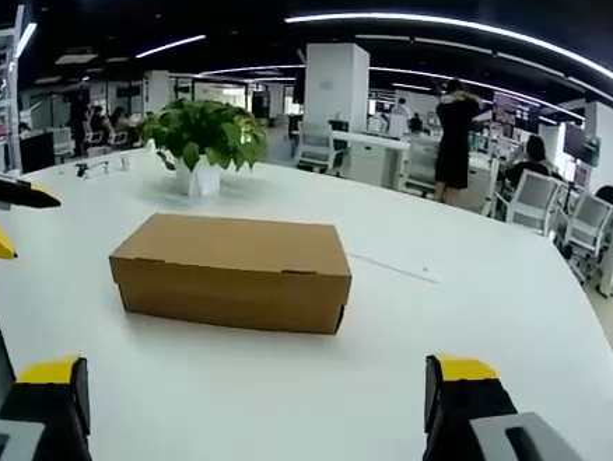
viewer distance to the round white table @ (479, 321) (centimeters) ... 40.5
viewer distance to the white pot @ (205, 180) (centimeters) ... 82.8
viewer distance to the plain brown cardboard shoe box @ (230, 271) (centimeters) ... 32.1
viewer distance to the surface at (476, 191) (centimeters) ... 269.5
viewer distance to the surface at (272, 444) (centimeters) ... 21.3
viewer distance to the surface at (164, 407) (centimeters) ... 22.7
